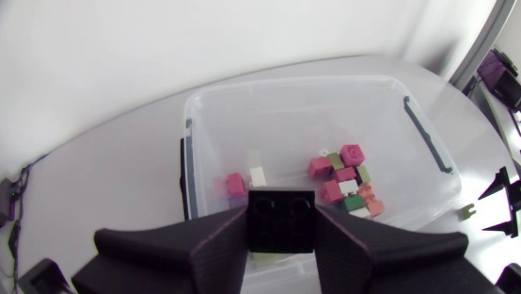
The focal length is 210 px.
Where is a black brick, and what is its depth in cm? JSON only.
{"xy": [282, 220], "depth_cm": 9.6}
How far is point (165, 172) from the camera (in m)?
0.342
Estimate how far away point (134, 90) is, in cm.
38.6
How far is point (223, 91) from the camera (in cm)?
20.7
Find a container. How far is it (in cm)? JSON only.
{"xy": [423, 126], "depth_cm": 23.3}
